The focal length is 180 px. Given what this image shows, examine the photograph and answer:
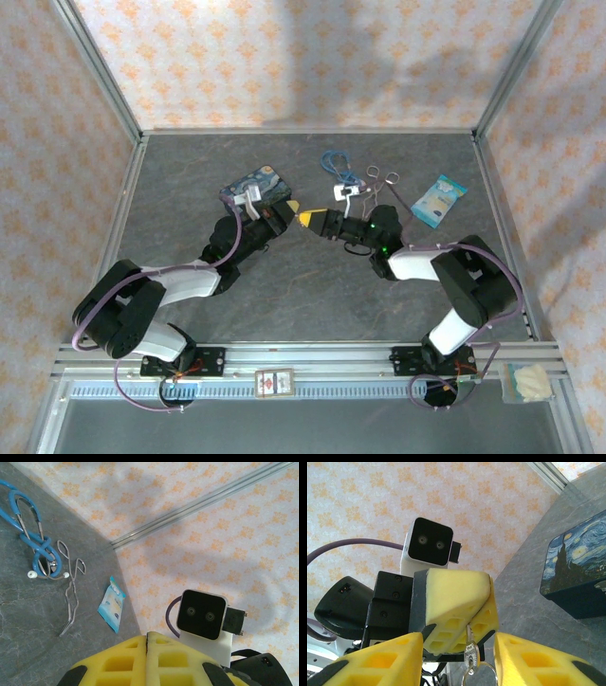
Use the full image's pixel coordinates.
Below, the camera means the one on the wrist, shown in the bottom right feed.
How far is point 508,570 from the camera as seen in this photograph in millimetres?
596

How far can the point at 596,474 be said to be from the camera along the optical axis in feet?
1.633

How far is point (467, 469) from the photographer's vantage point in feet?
2.109

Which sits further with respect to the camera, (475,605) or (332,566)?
(332,566)

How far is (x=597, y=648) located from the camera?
0.766ft

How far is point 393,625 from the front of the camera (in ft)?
0.462

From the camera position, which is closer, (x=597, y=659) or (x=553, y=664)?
(x=553, y=664)

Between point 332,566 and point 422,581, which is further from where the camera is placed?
point 332,566

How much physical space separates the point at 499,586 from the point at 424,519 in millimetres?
453

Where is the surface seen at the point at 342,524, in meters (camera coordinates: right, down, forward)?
(-0.398, -0.164, 0.623)

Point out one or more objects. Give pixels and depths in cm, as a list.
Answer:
- key (470, 651): 9.7 cm

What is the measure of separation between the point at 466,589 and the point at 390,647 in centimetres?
4.6

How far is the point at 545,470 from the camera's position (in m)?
0.652

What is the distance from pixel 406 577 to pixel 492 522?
0.589 metres

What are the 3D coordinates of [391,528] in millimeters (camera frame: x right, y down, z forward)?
(-239, -158, 644)

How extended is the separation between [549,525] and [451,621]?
55.3 cm

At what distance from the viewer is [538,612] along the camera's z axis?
0.365m

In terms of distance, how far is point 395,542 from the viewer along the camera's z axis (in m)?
0.655
